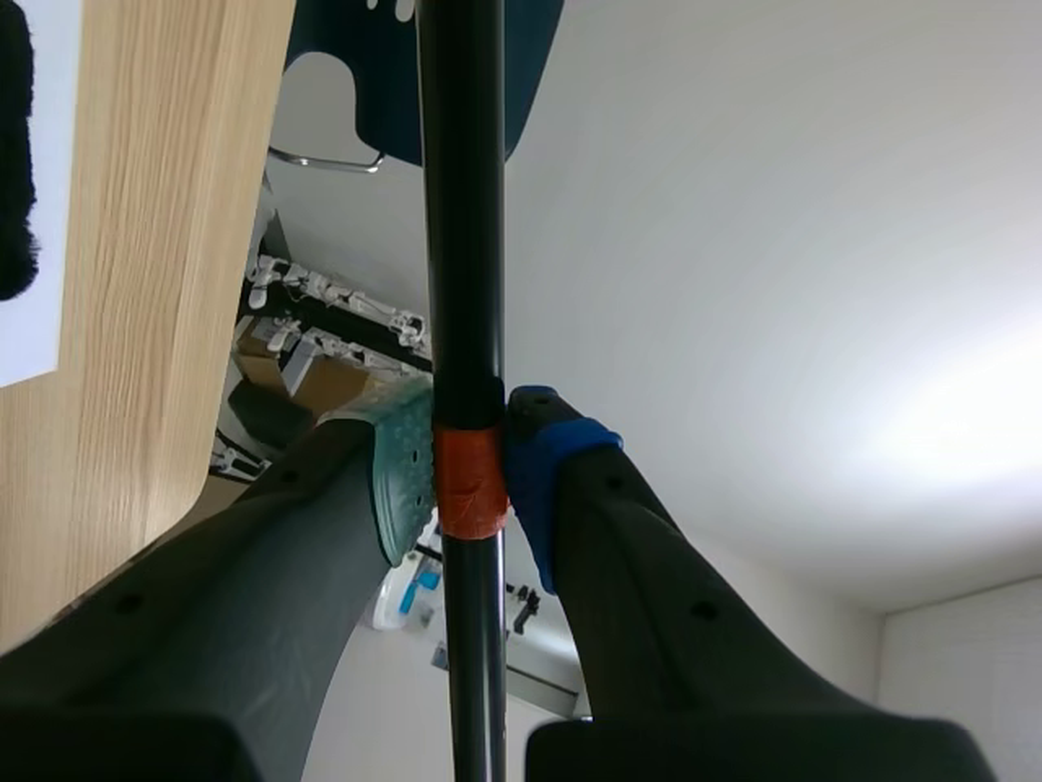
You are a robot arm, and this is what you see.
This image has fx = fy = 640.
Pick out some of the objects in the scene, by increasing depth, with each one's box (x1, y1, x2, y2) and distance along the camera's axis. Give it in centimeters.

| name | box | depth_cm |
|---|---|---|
| white paper sheet | [0, 0, 81, 386] | 22.5 |
| dark blue plastic chair | [270, 0, 563, 173] | 85.2 |
| cardboard box | [233, 318, 379, 417] | 225.4 |

